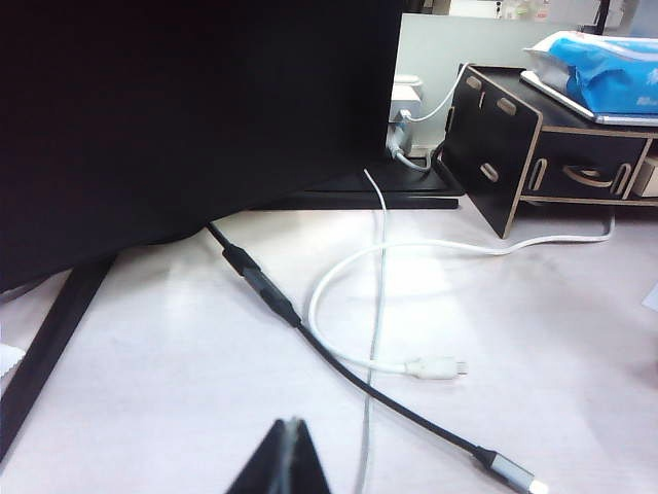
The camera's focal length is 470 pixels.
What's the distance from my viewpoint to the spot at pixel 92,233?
297 mm
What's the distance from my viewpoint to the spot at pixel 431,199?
494 mm
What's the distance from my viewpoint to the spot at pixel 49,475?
227 mm
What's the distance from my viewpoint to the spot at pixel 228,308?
339 mm
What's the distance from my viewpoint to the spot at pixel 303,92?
354 mm
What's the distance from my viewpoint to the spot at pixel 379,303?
355 mm
